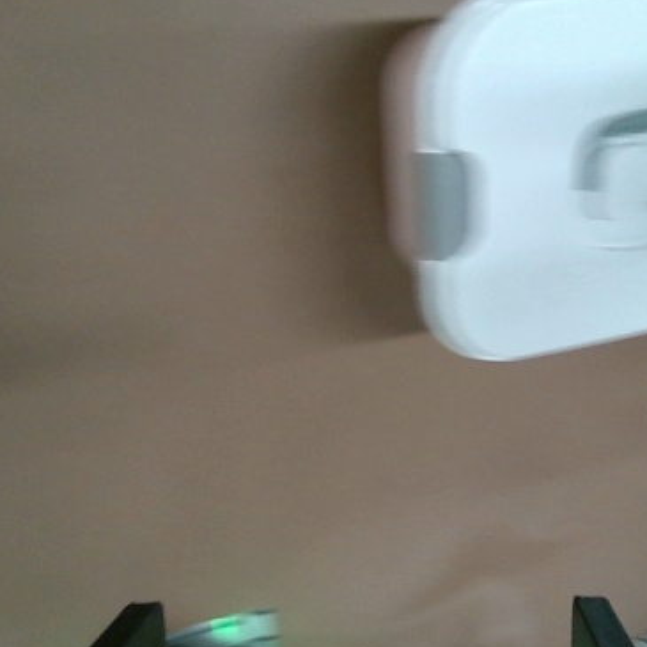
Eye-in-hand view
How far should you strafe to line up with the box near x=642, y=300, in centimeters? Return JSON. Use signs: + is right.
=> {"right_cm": 17.8}
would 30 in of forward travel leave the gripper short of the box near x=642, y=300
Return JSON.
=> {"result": false}
